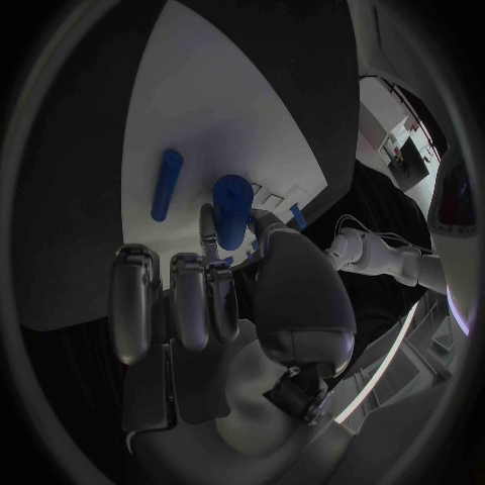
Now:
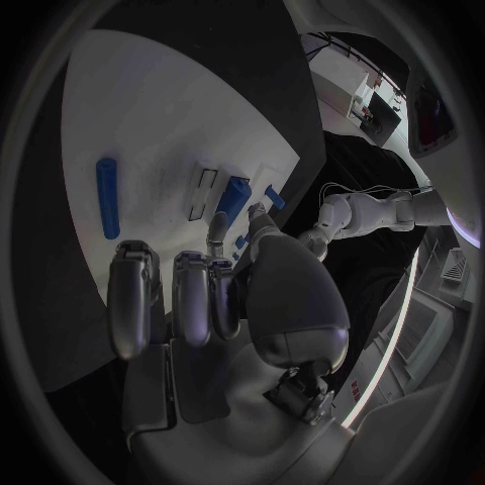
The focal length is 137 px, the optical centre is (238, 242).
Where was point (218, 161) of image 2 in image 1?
[263, 176]
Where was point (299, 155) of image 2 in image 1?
[328, 182]
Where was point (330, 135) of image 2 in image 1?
[359, 165]
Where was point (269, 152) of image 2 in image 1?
[304, 176]
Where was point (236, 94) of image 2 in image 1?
[294, 125]
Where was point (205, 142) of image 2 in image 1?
[257, 159]
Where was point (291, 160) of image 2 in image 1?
[319, 184]
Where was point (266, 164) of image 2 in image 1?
[298, 185]
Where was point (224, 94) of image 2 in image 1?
[285, 123]
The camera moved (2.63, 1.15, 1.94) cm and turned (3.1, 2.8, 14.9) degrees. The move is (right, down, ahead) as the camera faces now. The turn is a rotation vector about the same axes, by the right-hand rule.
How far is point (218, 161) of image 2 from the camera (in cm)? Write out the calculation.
Same point in image 1: (263, 176)
Lens distortion: too large to triangulate
Estimated depth ≈ 13.5 cm
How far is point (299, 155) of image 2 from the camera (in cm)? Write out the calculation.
Same point in image 1: (328, 182)
Lens distortion: too large to triangulate
Estimated depth ≈ 27.9 cm
